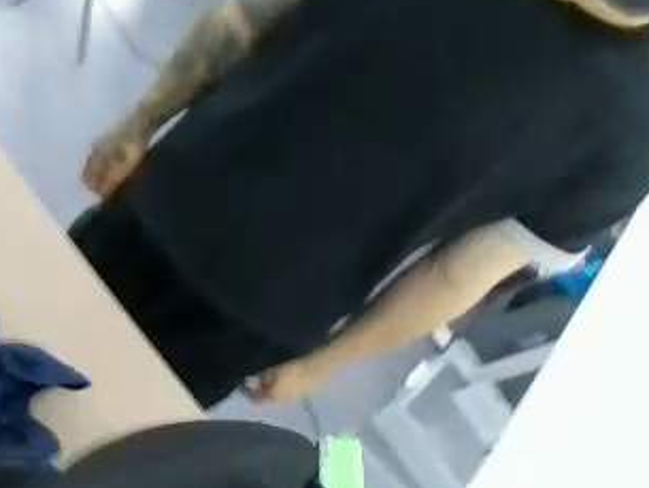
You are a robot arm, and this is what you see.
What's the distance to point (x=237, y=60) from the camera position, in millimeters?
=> Approx. 922 millimeters
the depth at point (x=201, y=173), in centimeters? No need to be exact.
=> Approx. 92 centimeters
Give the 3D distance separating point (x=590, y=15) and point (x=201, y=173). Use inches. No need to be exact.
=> Approx. 19 inches
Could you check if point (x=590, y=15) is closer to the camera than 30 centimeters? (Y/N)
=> N
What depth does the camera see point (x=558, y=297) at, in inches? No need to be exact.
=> Approx. 92 inches
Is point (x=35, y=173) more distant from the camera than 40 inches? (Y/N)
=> Y
